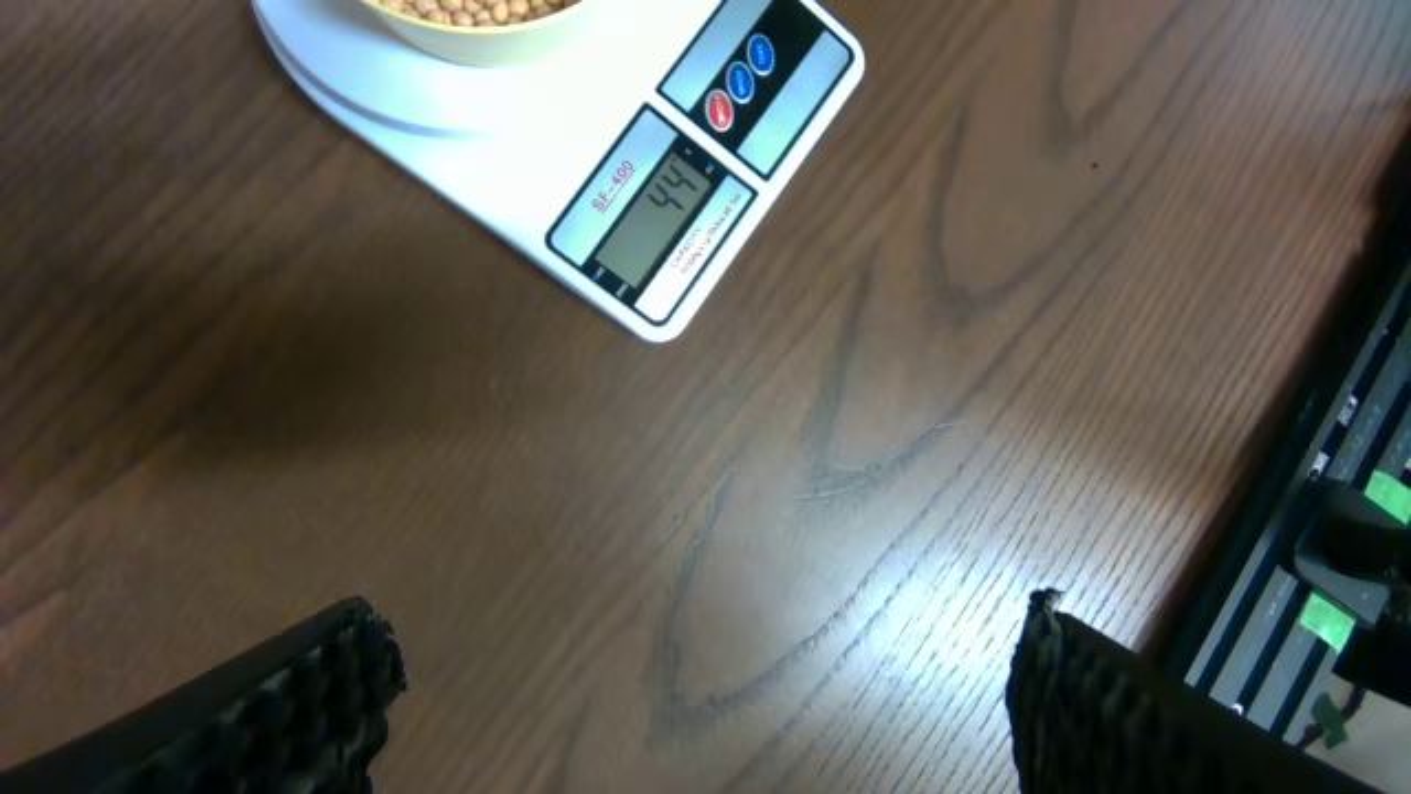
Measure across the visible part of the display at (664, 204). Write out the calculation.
Actual size ≈ 5.0 cm
Edges: (616, 272), (691, 168)
Size in the image = √((691 − 616)² + (272 − 168)²) = 128 px
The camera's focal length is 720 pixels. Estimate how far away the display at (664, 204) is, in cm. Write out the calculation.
Distance = focal length × actual size ÷ size in the image = 720 × 5.0 ÷ 128 = 28.1 cm
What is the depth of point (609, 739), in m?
0.281
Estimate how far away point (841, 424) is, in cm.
30.0
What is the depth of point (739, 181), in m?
0.283
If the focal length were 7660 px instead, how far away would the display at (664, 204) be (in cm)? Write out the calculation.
Distance = focal length × actual size ÷ size in the image = 7660 × 5.0 ÷ 128 = 299.2 cm
